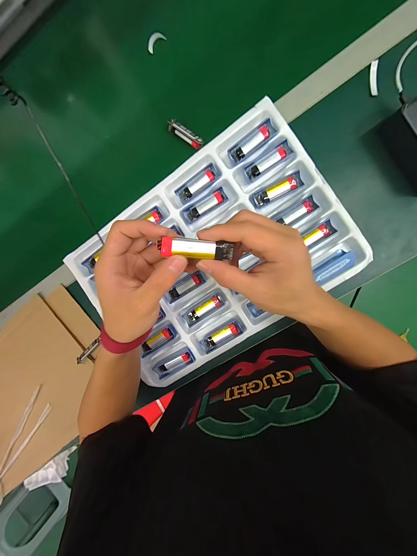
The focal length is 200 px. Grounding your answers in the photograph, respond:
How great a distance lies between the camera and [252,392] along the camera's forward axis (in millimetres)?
265

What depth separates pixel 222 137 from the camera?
334 millimetres

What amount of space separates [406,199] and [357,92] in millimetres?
185

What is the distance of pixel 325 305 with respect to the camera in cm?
20.8

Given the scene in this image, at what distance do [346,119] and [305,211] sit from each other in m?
0.166

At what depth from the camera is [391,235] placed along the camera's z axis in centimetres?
32.8

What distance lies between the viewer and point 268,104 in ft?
1.041

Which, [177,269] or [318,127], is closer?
[177,269]

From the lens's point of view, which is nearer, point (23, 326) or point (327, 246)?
point (327, 246)

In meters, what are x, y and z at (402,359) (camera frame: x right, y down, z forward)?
(0.245, 0.103, 0.254)

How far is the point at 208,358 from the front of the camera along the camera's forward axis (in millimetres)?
371

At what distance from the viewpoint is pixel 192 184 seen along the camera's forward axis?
0.348 meters

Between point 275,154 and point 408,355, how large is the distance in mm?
341

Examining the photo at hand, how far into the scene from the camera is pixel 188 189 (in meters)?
0.352

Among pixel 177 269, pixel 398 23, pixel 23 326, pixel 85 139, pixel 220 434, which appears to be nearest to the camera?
pixel 177 269

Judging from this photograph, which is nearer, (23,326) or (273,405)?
(273,405)

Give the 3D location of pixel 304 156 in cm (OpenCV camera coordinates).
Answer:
(15.0, -19.1, 31.7)

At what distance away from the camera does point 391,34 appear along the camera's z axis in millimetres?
299

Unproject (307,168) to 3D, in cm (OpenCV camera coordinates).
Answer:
(15.7, -17.4, 31.8)

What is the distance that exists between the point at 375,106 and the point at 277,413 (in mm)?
466

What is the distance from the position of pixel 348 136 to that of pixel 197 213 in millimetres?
280

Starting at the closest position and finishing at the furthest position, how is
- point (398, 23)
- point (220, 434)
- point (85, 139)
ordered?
point (220, 434) → point (398, 23) → point (85, 139)

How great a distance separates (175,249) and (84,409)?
286 millimetres
